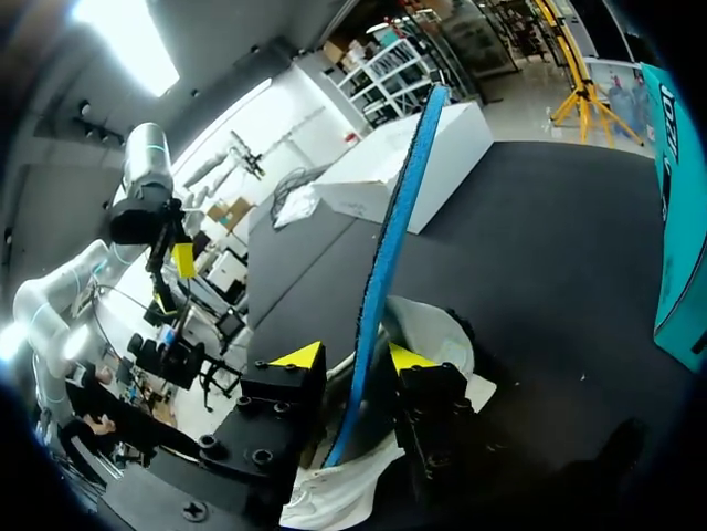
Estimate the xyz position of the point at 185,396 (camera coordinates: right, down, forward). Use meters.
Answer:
(-2.626, 2.091, 2.432)

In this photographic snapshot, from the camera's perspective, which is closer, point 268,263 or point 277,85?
point 268,263

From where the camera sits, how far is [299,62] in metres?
3.510

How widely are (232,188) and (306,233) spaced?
3933 millimetres

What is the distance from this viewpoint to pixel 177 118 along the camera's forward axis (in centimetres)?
287.8

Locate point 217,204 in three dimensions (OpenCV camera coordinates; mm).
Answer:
(-2387, -981, 3462)

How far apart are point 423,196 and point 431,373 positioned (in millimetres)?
306

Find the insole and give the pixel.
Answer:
(398, 210)

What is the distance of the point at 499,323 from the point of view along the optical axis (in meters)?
0.186

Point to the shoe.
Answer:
(425, 332)

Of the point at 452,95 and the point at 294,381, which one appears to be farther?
the point at 452,95

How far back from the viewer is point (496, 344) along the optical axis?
0.175 metres

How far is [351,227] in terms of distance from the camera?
1.711 feet

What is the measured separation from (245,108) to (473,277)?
5021 mm

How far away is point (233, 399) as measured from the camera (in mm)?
1674

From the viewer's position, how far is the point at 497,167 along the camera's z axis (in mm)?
327

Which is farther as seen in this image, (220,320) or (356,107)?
(356,107)

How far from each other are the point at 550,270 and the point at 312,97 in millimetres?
5220

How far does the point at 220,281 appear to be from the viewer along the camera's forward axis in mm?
2767
